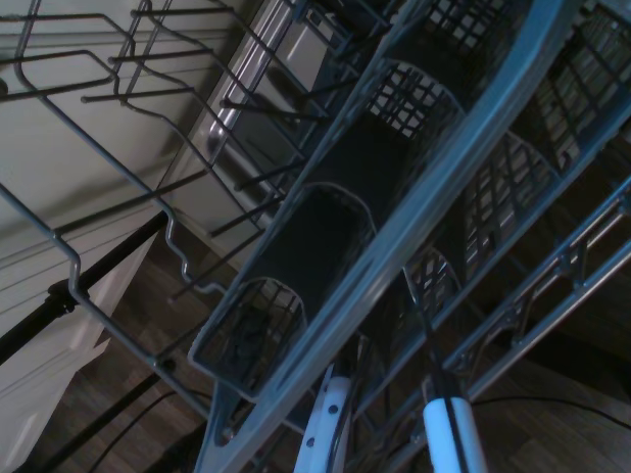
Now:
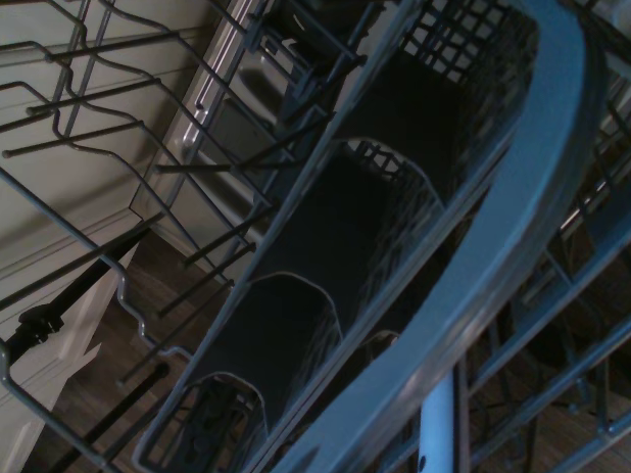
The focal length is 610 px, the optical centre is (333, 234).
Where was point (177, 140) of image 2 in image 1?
[203, 131]
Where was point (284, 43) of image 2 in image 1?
[327, 15]
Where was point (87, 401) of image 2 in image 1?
[92, 397]
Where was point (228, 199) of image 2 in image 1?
[248, 189]
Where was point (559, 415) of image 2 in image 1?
[553, 418]
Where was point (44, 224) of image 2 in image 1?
[73, 207]
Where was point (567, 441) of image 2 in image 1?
[560, 445]
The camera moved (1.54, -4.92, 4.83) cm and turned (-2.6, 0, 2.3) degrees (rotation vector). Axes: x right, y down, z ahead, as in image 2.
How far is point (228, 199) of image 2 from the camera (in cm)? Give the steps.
Match in image 1: (248, 189)
Lens distortion: small
With the camera's turn undone = (248, 189) rotated by (2.6, 0, -2.3) degrees = (245, 165)
Shift in y = 165 - 199 = -34 px
Pixels from centre = 165 - 234 = -69 px
Depth = (focal length · move down - pixels from centre · move ahead) / shift = (610 · (-4.92) - (-69) · 4.83) / (-34) = (-3001.2 - (-333.27)) / (-34) = -2667.93 / (-34) = 78.5 cm
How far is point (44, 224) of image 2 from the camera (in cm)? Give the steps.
Match in image 1: (73, 207)
Lens distortion: small
With the camera's turn undone = (73, 207) rotated by (2.6, 0, -2.3) degrees = (71, 190)
Shift in y = 190 - 224 = -34 px
Pixels from centre = 190 - 234 = -44 px
Depth = (focal length · move down - pixels from centre · move ahead) / shift = (610 · (-4.92) - (-44) · 4.83) / (-34) = (-3001.2 - (-212.52)) / (-34) = -2788.68 / (-34) = 82.0 cm
